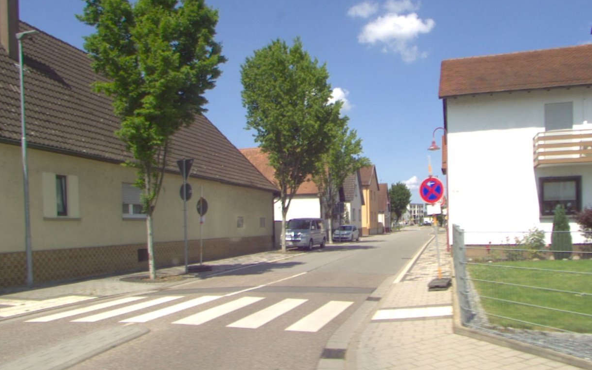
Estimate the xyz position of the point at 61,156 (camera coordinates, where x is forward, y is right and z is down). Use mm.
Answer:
(15102, -7081, -800)

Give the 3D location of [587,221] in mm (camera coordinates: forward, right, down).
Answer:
(15320, 9690, 1129)

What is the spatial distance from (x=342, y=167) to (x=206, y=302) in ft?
93.4

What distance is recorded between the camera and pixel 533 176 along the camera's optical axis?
17.8 meters

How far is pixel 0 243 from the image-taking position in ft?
42.5

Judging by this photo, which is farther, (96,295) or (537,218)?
(537,218)

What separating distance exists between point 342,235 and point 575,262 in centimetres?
2757

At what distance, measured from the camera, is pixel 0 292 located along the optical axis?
12.0 metres

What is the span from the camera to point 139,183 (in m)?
15.2

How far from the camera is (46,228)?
46.9ft

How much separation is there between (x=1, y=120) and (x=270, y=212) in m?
19.3

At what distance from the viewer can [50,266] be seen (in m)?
14.3

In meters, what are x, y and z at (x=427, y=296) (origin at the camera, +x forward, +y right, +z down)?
(9.79, 2.77, 2.26)

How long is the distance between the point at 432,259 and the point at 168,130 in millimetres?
12183

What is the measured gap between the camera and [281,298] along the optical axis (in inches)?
409

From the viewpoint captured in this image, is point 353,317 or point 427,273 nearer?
point 353,317

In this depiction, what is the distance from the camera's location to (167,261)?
19.9 m

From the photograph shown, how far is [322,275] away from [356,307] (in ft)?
18.3

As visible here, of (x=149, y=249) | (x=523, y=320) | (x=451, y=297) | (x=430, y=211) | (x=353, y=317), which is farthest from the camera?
(x=430, y=211)

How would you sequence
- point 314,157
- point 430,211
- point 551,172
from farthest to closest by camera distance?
point 430,211 > point 314,157 > point 551,172

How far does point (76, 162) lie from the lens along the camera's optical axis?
616 inches

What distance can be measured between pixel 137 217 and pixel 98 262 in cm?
278
